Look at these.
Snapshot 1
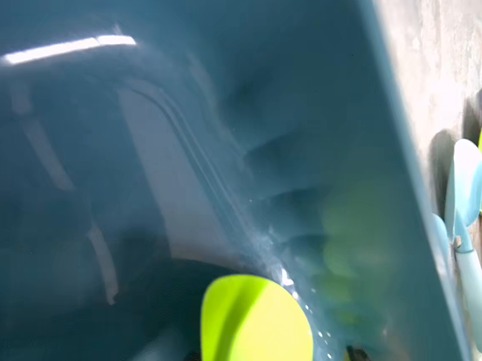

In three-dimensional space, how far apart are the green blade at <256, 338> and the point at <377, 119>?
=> Roughly 8.5 centimetres.
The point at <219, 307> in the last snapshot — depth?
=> Depth: 9.9 centimetres.
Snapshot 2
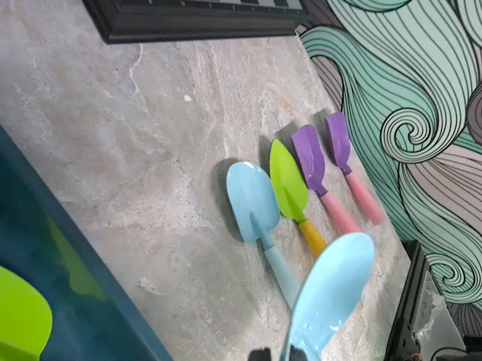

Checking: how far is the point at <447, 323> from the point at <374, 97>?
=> Estimated: 50.0 centimetres.
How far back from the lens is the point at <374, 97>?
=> That's 56.0 centimetres.
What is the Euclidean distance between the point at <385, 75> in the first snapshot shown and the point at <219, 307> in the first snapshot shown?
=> approx 8.6 centimetres
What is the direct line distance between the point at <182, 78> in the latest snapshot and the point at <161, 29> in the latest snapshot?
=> About 4.8 centimetres, straight-line.
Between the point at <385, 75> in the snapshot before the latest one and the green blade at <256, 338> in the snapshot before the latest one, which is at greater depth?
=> The green blade at <256, 338> in the snapshot before the latest one, it's more distant.
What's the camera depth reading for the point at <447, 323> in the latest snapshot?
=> Depth: 56.5 centimetres.
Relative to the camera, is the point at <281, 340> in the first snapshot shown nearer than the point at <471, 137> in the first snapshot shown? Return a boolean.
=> True
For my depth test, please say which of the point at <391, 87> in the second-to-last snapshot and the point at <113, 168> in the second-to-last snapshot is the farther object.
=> The point at <113, 168> in the second-to-last snapshot is further away.
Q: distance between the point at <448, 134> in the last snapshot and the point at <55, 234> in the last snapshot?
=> Around 61.1 centimetres, point to point.
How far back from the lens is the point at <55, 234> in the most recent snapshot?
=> The point at <55, 234> in the most recent snapshot sits about 16.7 centimetres away.
